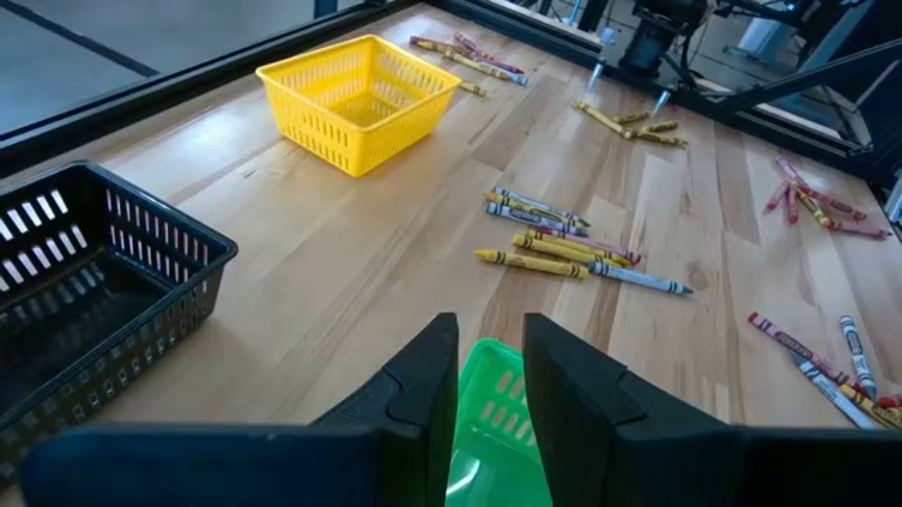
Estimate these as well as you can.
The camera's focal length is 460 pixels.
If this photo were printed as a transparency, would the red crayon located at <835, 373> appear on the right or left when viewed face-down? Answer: Left.
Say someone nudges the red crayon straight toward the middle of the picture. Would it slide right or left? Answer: Left.
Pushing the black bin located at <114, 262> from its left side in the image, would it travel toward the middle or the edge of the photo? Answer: The middle.
